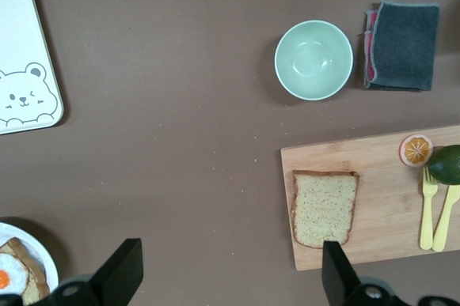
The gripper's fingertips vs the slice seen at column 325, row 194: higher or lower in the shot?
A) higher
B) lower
B
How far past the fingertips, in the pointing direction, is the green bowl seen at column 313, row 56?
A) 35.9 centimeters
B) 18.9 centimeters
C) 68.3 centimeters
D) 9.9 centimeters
A
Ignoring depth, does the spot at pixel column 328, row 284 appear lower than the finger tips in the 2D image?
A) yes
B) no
A
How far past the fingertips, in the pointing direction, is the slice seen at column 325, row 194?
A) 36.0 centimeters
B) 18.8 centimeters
A
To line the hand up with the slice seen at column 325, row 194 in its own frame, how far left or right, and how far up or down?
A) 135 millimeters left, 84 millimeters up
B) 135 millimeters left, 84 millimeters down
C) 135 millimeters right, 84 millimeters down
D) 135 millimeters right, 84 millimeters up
C
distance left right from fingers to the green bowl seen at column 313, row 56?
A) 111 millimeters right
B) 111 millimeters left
A
